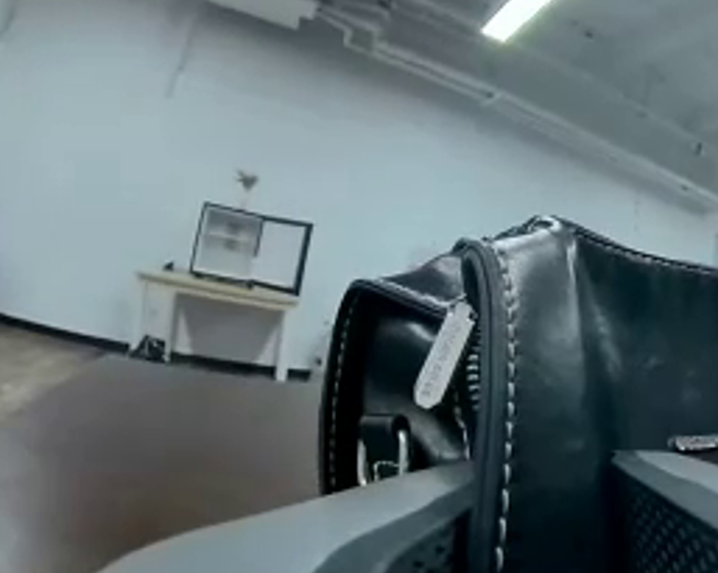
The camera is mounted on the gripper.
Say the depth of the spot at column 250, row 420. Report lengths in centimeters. 74 centimeters
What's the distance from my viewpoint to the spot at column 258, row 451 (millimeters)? 623 millimeters
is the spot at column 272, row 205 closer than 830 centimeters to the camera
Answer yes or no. yes
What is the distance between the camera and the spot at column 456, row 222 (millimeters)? 4084 millimeters
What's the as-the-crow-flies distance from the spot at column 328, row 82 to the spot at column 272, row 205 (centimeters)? 120 centimeters
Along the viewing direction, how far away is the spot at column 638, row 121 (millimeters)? 4160 millimeters
